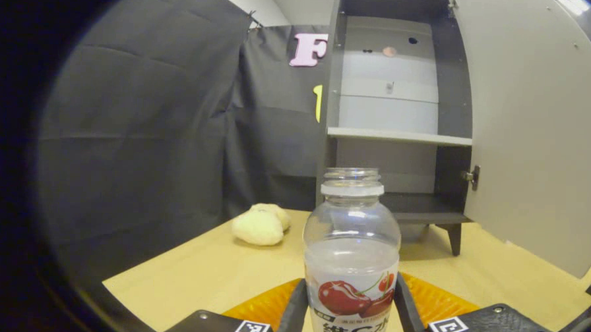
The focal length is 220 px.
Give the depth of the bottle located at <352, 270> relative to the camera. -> The depth is 93 millimeters.
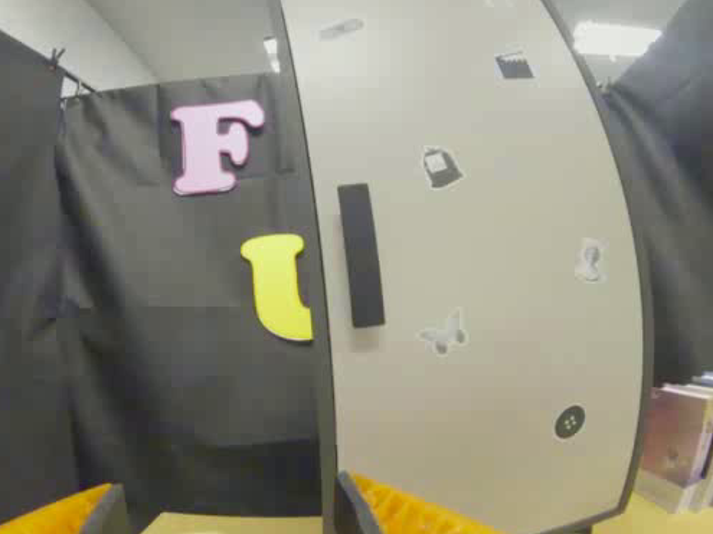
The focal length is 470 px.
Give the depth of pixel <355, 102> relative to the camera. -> The depth is 478 millimeters.
